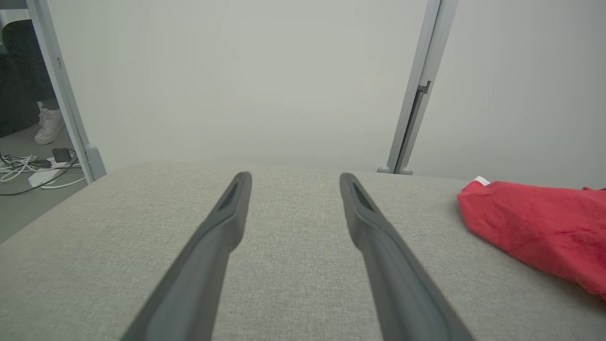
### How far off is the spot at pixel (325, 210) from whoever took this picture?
318mm

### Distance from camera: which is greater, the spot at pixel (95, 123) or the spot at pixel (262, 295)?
the spot at pixel (95, 123)

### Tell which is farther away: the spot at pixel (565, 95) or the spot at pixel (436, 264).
the spot at pixel (565, 95)

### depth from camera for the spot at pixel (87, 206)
314mm

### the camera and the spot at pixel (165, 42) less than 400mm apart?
nope

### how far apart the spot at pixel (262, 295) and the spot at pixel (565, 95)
922mm

